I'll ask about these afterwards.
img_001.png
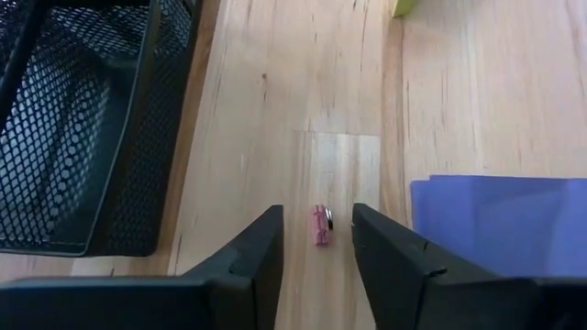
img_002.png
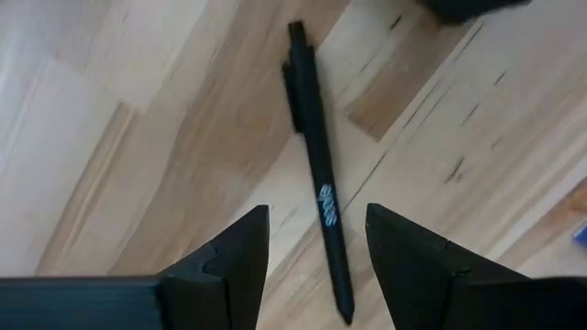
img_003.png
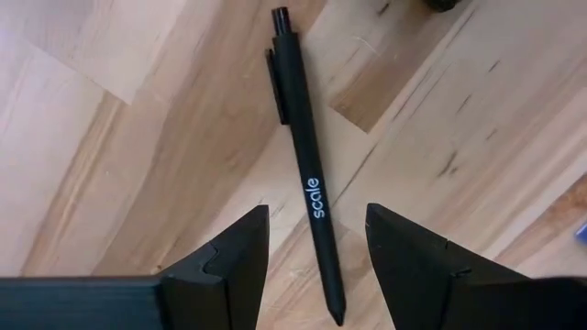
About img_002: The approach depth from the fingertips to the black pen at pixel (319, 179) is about 0.023 meters.
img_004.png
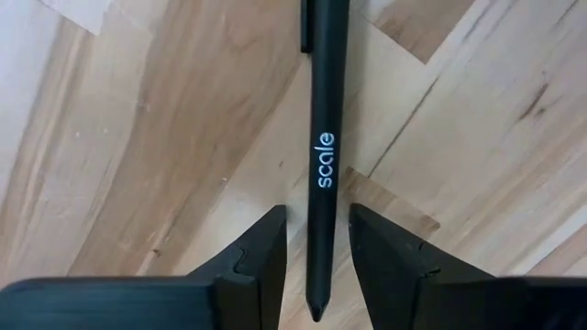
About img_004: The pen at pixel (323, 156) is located 0.029 meters from the end effector's fingertips.
